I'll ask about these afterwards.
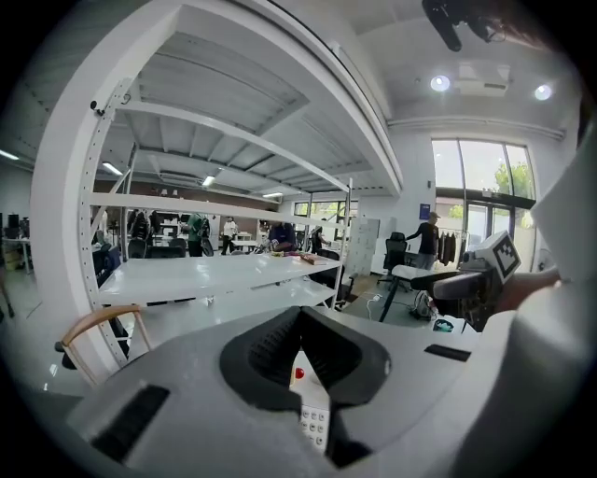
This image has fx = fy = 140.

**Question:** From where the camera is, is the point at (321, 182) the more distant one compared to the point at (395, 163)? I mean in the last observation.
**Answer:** nope

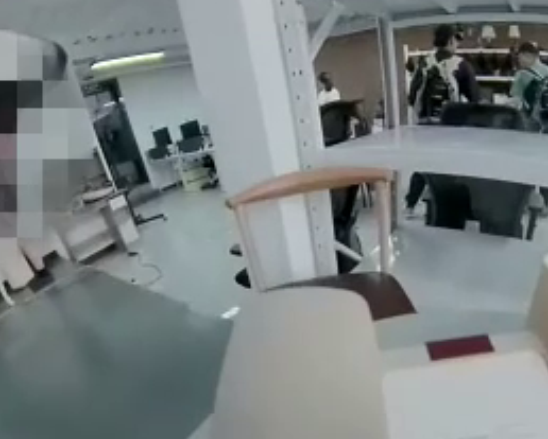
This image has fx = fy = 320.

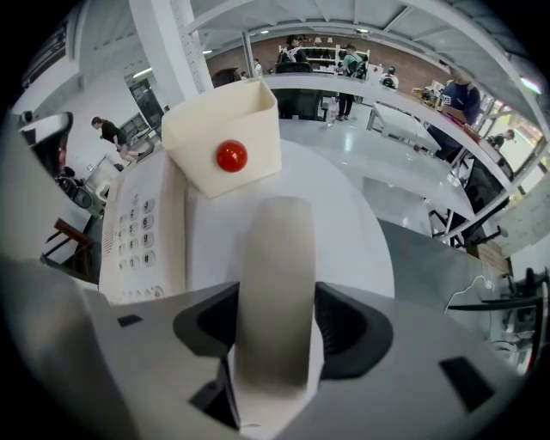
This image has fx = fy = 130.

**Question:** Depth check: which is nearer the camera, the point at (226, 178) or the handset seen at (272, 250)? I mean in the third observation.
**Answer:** the handset seen at (272, 250)

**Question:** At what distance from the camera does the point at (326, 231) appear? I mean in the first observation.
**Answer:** around 5.45 metres

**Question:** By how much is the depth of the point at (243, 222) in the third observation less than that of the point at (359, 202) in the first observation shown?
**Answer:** 4.39 metres

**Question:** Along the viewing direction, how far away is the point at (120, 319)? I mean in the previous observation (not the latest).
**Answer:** around 2.00 metres

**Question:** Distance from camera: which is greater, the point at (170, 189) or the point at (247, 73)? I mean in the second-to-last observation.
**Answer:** the point at (170, 189)

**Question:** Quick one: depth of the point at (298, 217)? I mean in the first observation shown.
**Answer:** around 1.02 metres

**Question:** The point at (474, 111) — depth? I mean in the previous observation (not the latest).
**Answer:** around 1.13 metres

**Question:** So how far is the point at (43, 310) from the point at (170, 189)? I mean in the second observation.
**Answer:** around 4.13 metres

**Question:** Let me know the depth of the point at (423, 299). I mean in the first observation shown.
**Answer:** around 1.57 metres

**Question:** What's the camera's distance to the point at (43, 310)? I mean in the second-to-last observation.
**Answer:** around 2.39 metres

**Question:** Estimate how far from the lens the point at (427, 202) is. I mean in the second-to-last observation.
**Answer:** around 1.58 metres

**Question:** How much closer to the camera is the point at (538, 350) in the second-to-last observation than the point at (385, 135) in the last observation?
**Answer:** 0.66 metres

